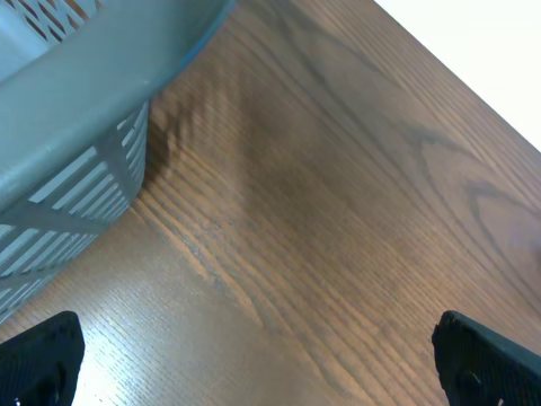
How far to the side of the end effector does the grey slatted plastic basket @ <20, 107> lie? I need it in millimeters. left 51 millimeters
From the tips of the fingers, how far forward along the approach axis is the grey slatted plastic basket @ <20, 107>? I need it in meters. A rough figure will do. approximately 0.01 meters
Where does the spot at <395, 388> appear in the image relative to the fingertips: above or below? below
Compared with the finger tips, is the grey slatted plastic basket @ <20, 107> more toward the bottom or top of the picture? top
